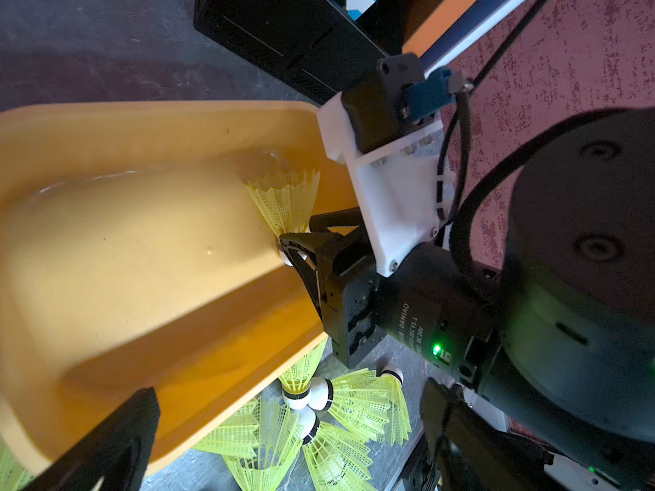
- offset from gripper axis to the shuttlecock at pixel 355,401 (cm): right 6.4; down 16.3
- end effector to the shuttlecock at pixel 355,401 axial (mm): 113
